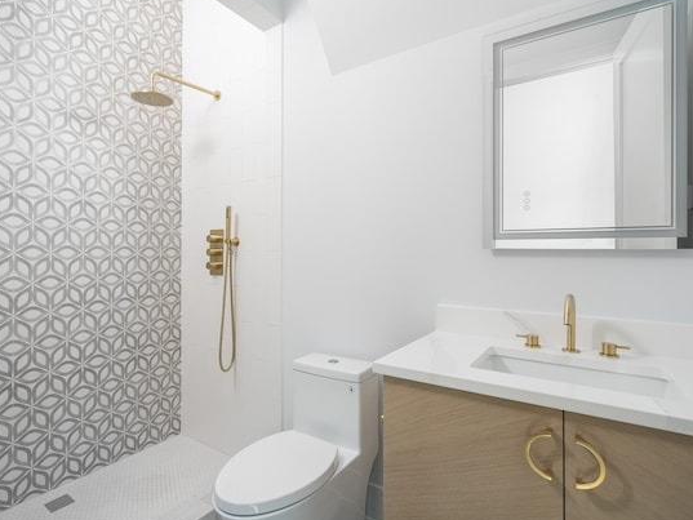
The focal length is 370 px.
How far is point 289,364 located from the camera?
1.84 metres

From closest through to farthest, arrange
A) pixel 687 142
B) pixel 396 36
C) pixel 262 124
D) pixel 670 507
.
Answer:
pixel 670 507, pixel 687 142, pixel 396 36, pixel 262 124

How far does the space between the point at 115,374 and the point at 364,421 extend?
143cm

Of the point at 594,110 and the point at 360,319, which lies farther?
the point at 360,319

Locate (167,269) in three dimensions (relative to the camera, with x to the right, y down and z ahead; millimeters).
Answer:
(-1105, 54, 2204)

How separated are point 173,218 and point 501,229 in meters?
1.86

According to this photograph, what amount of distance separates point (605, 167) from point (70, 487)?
8.50ft

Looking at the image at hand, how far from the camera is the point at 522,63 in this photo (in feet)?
4.23

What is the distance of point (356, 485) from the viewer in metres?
1.39

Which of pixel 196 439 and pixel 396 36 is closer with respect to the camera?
pixel 396 36

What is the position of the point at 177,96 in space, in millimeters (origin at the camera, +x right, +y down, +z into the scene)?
(-1059, -1023, 2234)

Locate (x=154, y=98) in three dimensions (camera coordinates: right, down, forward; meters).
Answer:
(-0.96, -0.81, 1.78)

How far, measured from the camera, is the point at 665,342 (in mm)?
1111

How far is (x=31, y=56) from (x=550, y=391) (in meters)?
2.35

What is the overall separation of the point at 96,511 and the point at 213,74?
2270 mm

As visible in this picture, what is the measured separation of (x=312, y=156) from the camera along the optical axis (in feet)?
5.69

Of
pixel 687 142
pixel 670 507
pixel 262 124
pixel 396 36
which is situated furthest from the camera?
pixel 262 124

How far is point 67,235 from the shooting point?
174cm

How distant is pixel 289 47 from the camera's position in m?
1.79

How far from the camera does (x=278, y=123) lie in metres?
1.82

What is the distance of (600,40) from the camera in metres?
1.18

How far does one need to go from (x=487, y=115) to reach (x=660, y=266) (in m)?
0.70
